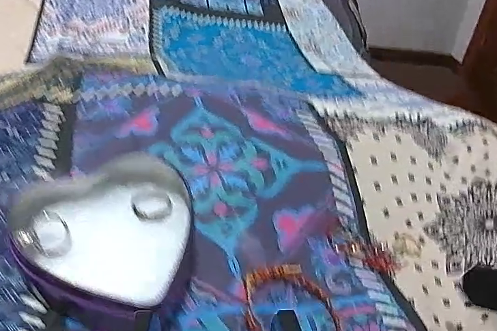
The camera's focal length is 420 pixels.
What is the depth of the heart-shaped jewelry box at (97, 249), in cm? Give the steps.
Real size ≈ 8.7 cm
Edge pixels: (25, 272), (193, 219)
Apparent size = sqrt((193 - 25)^2 + (272 - 219)^2) = 176 px
Distance = focal length * real size / apparent size = 420 * 8.7 / 176 = 20.8 cm
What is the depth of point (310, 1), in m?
0.698
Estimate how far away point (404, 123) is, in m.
0.359
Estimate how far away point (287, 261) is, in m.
0.247
